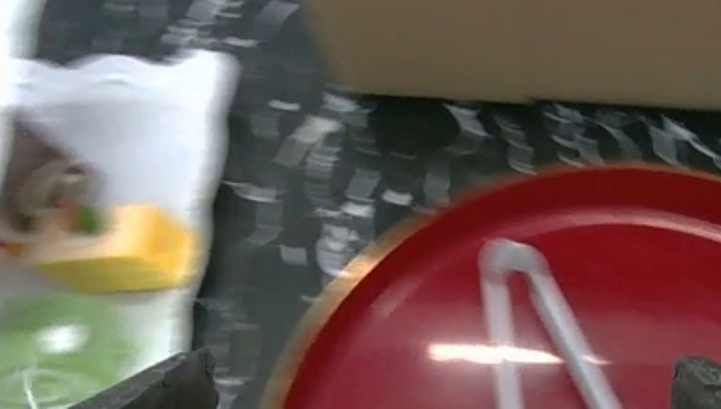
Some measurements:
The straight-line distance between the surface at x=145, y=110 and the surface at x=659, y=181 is twenty-eight centimetres.
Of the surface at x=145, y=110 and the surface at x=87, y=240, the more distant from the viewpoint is the surface at x=145, y=110.
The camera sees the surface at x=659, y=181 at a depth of thirty-seven centimetres.
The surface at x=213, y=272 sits forty-two centimetres from the camera.
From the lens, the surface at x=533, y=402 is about thirty-five centimetres away.
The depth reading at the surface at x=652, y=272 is thirty-seven centimetres.
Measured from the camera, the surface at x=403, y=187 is forty-two centimetres away.
